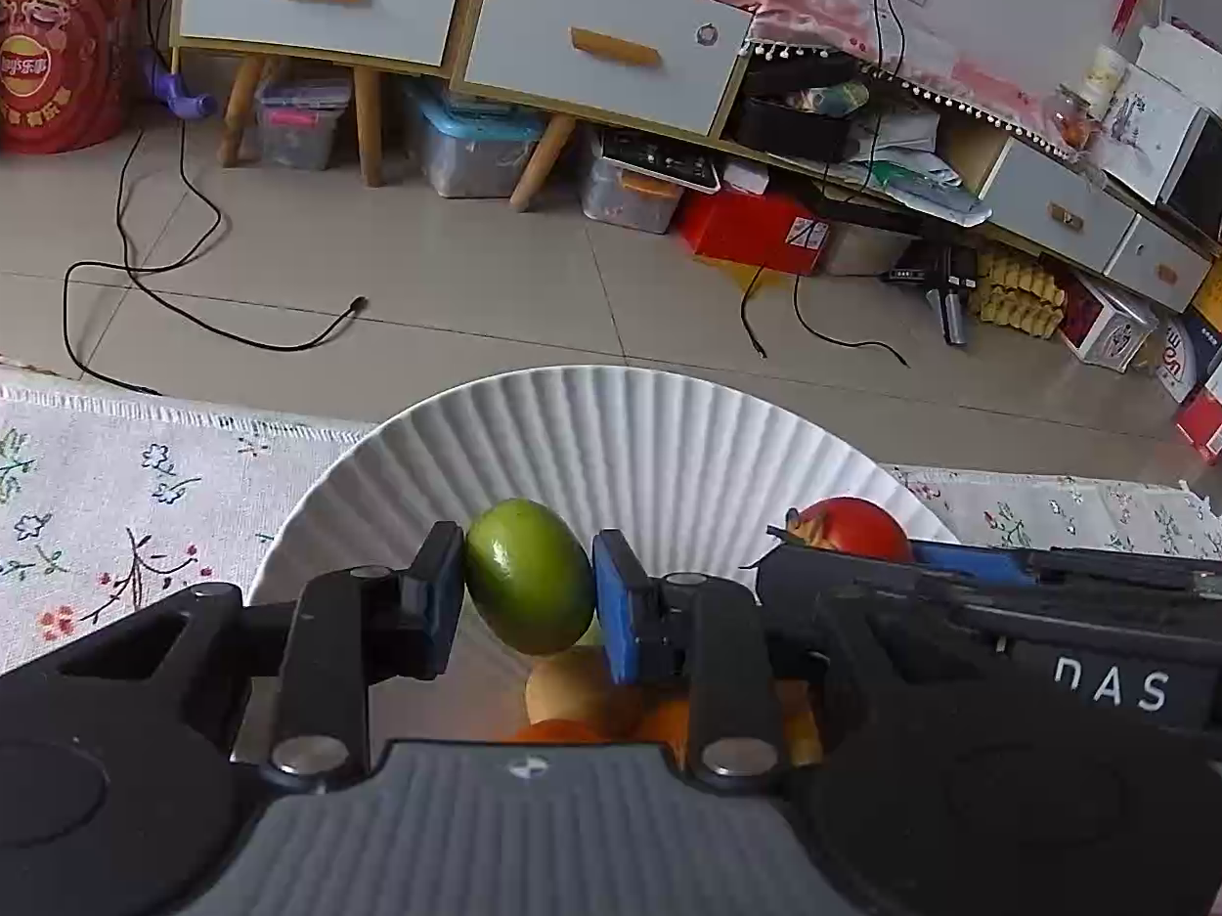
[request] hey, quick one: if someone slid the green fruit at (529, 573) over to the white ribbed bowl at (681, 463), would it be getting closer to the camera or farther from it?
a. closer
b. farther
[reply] b
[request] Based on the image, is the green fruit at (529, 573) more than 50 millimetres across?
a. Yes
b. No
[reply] b
